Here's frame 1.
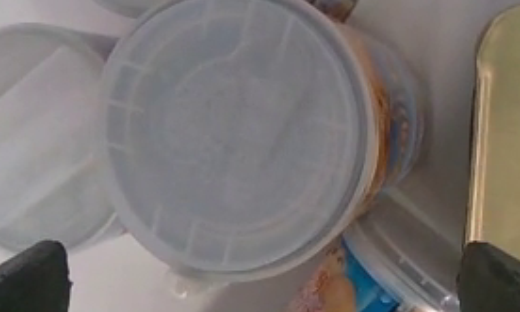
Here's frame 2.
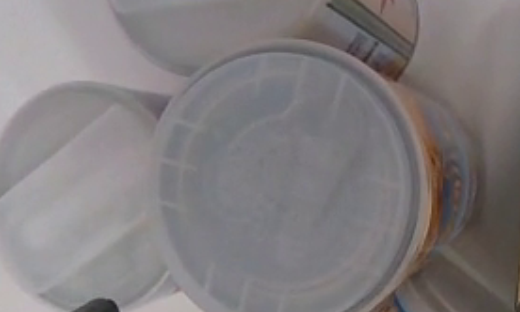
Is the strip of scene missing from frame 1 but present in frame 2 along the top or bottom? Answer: Top.
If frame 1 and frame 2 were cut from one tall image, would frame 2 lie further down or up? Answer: Up.
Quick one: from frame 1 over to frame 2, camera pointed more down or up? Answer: Up.
